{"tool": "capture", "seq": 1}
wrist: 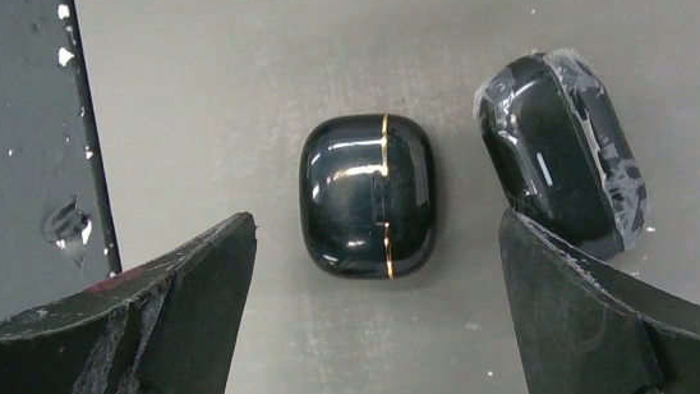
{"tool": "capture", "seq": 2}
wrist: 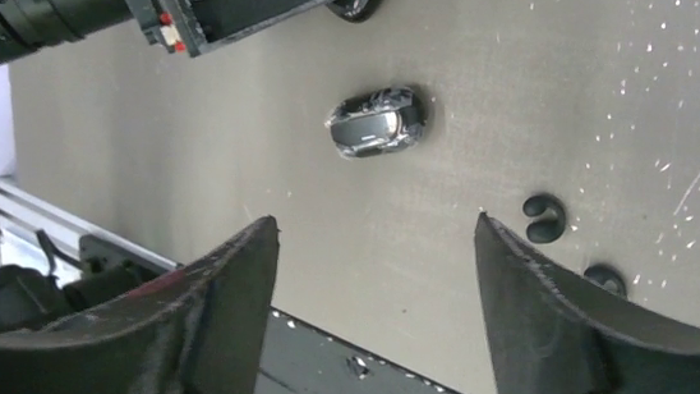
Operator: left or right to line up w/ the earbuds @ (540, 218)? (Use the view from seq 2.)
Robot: right
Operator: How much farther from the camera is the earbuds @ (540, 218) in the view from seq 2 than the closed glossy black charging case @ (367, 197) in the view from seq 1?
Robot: 132 millimetres
